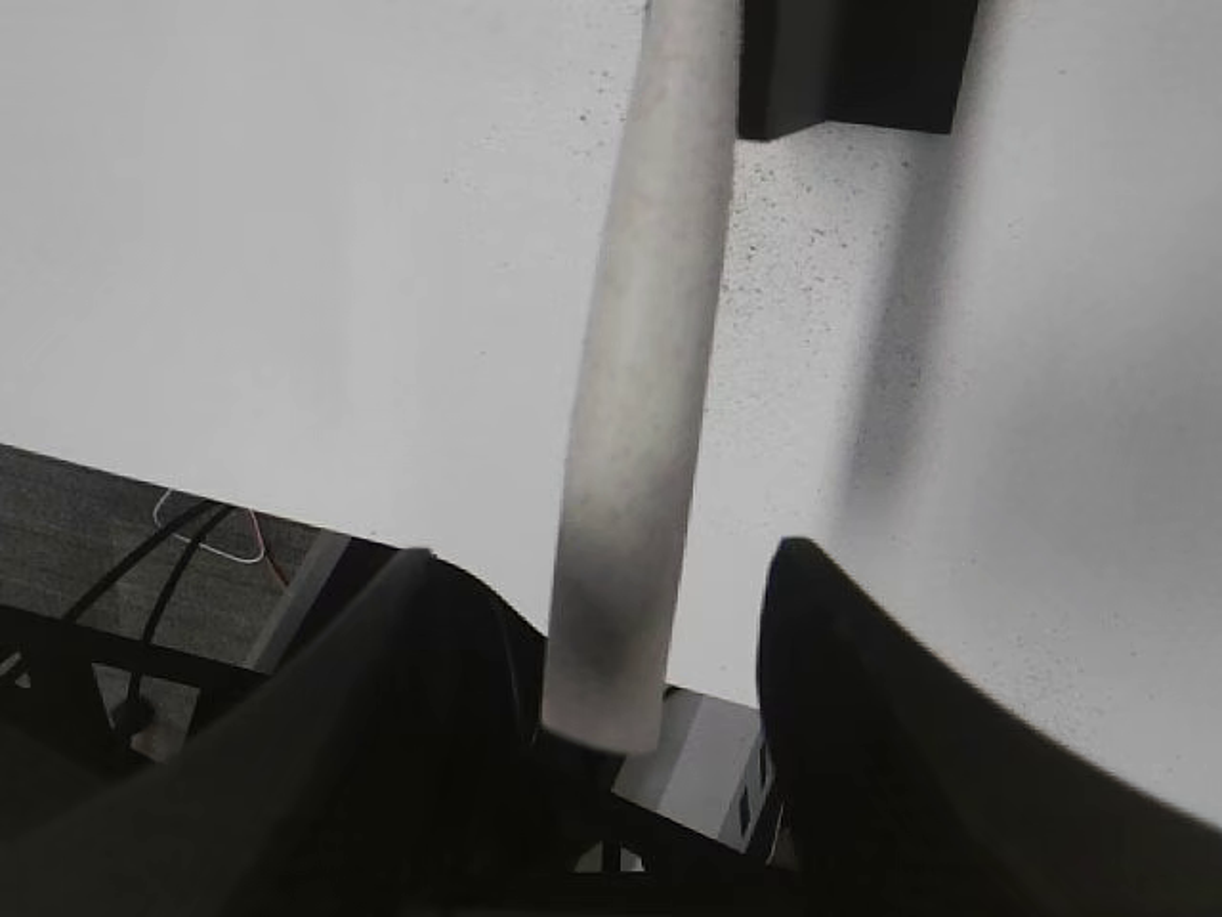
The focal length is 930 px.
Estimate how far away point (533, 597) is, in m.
0.324
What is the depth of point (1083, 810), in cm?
6.6
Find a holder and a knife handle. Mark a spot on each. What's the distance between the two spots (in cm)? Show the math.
Holder: at (850, 65), depth ≈ 23.6 cm
Knife handle: at (650, 344), depth ≈ 12.2 cm
Difference in the image plane ≈ 9.6 cm
Depth difference = 23.6 − 12.2 = 11.4 cm
Distance = √(difference in the image plane² + depth difference²) = √(9.6² + 11.4²) = 14.9 cm
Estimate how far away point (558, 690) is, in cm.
14.1
